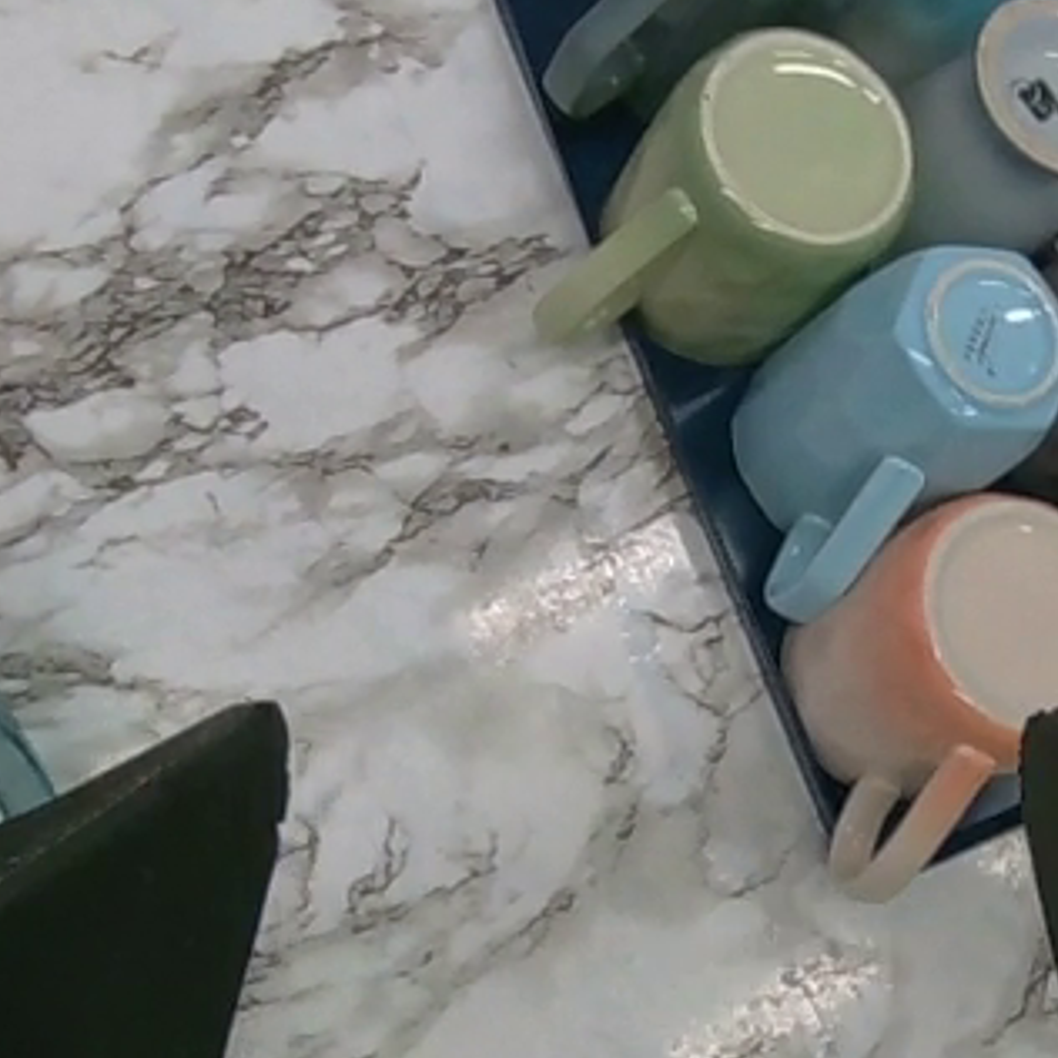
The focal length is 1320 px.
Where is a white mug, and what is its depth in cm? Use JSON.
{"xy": [1026, 118], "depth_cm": 43.4}
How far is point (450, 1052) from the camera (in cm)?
40.0
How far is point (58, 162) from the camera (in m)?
0.418
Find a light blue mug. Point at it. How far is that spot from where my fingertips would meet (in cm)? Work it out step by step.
Where the fingertips would meet: at (649, 737), depth ≈ 14.9 cm
Light blue mug: at (922, 386), depth ≈ 37.9 cm
Forward = object depth - fingertip depth = 37.9 - 14.9 = 23.0 cm
Right of the fingertips ≈ 6.9 cm
Down from the fingertips ≈ -7.2 cm
Total distance = √(forward² + right² + down²) = √(23.0² + 6.9² + (-7.2)²) = 25.1 cm
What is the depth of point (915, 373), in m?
0.379
